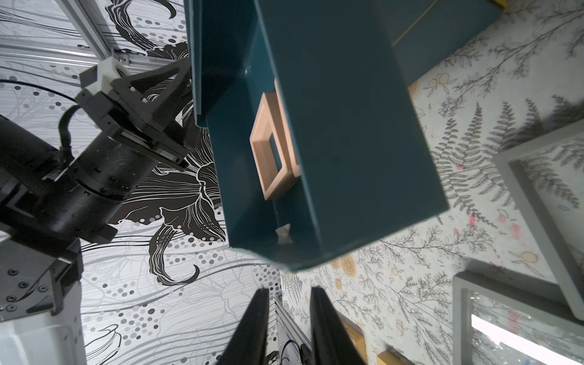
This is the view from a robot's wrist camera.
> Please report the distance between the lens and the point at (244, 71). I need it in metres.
~0.255 m
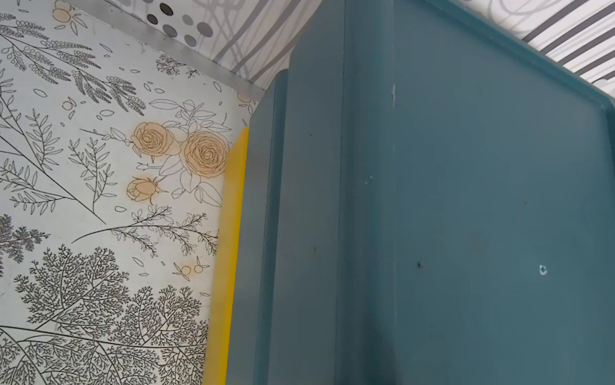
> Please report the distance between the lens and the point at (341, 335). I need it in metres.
~0.088 m
